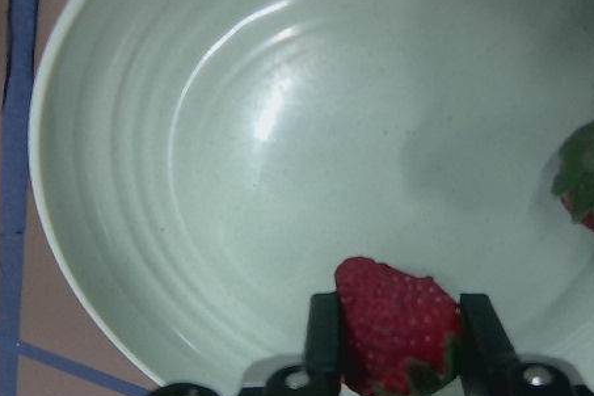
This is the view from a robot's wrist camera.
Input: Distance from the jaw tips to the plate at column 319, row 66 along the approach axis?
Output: 17 millimeters
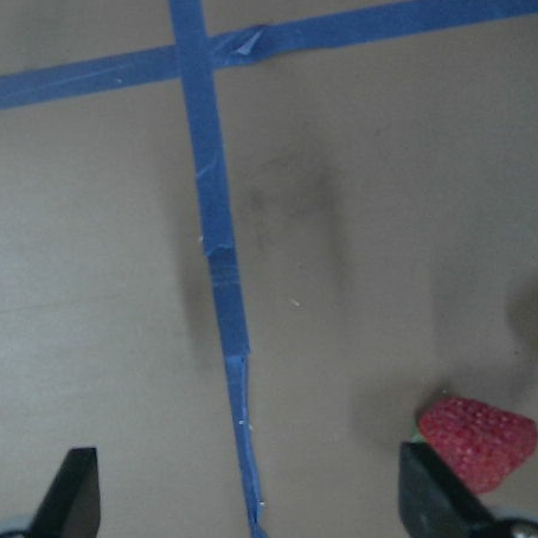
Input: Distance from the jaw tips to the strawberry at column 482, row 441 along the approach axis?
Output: 16 millimeters
